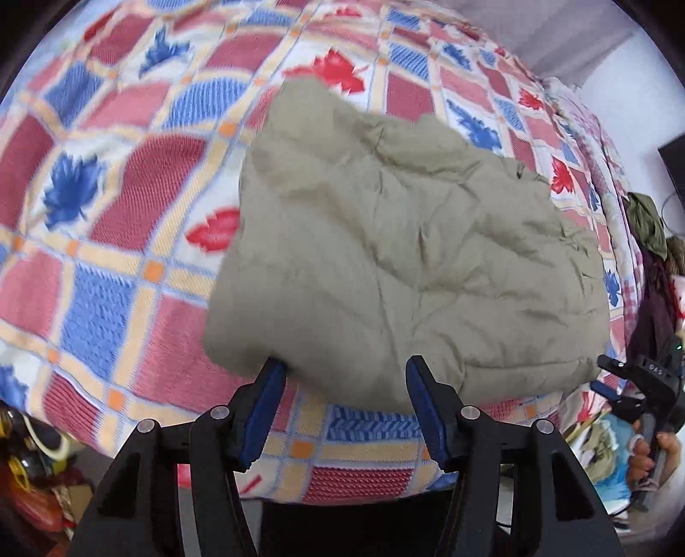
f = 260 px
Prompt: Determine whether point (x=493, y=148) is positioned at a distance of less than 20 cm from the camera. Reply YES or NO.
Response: NO

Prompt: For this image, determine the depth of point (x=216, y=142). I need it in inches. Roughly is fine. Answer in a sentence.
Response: The z-distance from the camera to point (x=216, y=142) is 9 in.

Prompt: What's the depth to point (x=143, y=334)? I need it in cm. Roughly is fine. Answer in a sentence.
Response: Measured from the camera, point (x=143, y=334) is 18 cm away.

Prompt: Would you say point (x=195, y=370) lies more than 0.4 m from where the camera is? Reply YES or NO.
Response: NO

